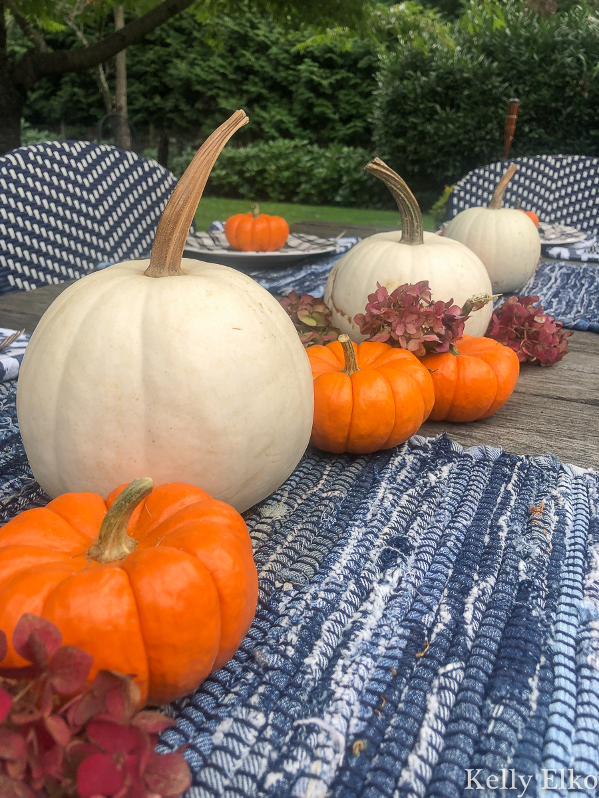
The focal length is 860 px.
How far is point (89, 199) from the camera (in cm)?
96.5
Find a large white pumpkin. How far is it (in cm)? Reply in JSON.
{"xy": [167, 382], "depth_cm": 58.6}
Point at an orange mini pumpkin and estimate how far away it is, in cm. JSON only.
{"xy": [367, 395], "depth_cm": 66.2}
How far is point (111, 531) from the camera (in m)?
0.546
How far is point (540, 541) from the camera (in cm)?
60.6
